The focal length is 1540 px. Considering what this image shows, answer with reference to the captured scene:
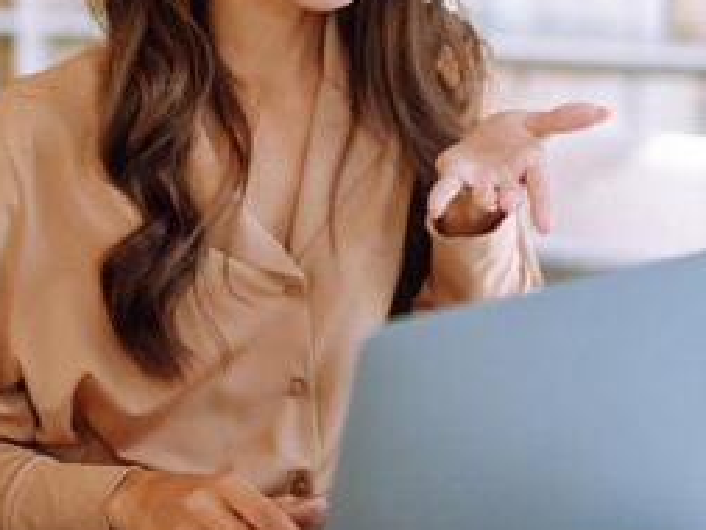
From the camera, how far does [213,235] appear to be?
1.31m

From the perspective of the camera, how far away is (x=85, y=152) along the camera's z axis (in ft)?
4.26

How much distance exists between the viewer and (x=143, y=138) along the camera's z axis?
130 centimetres

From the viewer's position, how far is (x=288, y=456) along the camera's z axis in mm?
1312

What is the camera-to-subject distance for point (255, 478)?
4.30 ft

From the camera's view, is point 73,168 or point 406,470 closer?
point 406,470

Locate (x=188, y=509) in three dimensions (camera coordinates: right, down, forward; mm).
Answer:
(-117, 173, 1103)

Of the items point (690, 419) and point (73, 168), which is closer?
point (690, 419)

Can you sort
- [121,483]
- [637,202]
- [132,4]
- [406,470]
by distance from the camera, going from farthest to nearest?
1. [637,202]
2. [132,4]
3. [121,483]
4. [406,470]

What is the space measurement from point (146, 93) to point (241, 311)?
0.68 feet

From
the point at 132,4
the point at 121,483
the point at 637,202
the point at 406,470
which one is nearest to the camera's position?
the point at 406,470

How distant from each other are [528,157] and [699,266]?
1.30 feet

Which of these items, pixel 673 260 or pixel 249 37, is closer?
pixel 673 260

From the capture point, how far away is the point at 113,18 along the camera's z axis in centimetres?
141

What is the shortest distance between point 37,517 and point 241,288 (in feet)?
0.85

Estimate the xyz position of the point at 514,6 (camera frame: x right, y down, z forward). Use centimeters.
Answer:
(43, -68, 406)

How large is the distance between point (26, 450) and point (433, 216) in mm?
390

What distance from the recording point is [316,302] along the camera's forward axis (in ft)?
4.41

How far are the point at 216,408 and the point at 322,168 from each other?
0.78ft

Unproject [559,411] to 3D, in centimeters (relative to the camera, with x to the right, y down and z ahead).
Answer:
(11, 8, 84)

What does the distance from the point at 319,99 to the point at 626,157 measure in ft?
2.12

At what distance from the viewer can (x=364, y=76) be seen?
1440 mm

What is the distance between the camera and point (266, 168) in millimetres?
1396
